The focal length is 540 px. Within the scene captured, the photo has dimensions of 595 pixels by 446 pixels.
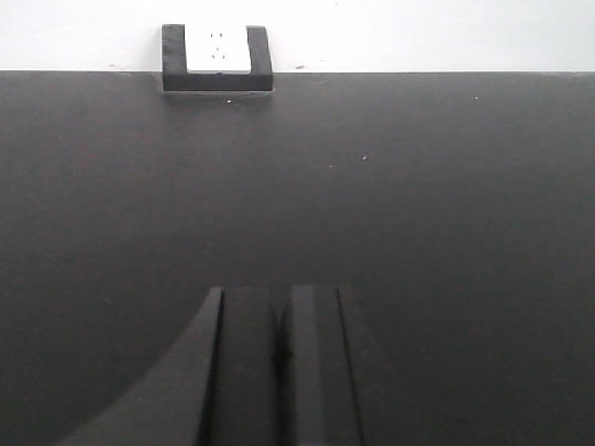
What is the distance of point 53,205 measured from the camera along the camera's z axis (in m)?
0.442

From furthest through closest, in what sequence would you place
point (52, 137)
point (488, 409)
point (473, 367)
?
point (52, 137)
point (473, 367)
point (488, 409)

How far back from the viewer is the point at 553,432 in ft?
0.970

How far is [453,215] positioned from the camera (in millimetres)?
480

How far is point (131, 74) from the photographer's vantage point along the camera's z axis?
752mm

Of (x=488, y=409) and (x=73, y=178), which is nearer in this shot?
(x=488, y=409)

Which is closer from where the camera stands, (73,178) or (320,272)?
(320,272)

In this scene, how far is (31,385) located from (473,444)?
0.229m

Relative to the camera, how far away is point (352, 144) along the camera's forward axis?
60.1cm

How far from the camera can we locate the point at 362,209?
47.8 centimetres

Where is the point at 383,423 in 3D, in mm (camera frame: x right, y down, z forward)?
(12, 28, 80)

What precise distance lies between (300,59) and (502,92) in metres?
0.301

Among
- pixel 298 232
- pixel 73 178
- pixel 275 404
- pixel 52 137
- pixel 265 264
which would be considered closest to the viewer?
pixel 275 404

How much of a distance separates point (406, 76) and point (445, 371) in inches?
24.05

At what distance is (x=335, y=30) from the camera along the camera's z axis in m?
0.796

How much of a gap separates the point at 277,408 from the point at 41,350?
0.880 feet

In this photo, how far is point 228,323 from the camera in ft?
0.342

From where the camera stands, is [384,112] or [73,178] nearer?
[73,178]

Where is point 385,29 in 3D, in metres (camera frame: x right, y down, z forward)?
(0.133, -0.294, 0.811)

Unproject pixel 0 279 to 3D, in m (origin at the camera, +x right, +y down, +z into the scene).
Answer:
(-0.196, 0.037, 0.358)

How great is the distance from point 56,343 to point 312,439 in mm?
280

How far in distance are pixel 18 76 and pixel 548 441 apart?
72.0 cm

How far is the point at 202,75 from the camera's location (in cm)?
70.0
